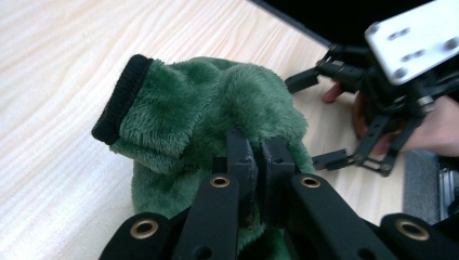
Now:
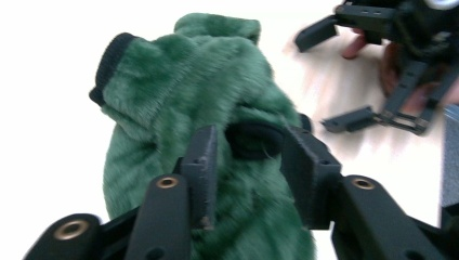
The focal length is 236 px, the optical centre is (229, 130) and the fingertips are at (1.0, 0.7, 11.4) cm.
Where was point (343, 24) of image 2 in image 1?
[324, 76]
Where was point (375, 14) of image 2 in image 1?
[349, 73]
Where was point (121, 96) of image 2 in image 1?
[142, 128]
